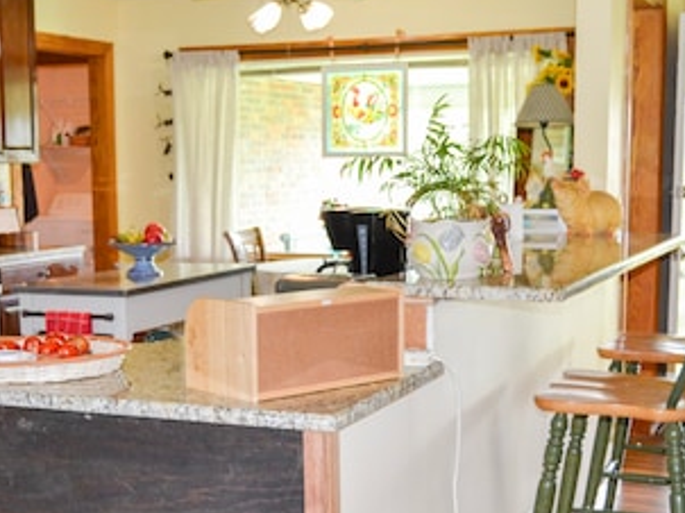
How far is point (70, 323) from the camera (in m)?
2.633
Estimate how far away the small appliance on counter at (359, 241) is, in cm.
503.5
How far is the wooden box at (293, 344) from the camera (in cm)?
218.2
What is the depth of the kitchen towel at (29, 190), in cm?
762.1
